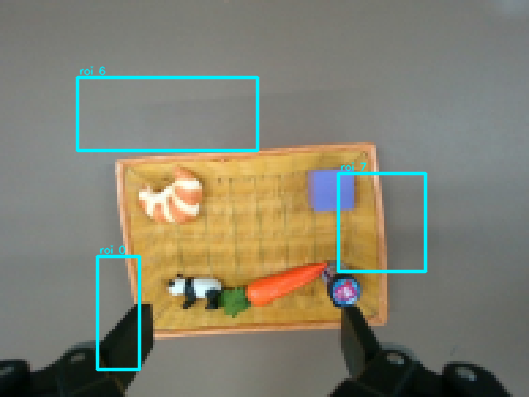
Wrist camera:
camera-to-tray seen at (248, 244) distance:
552 millimetres
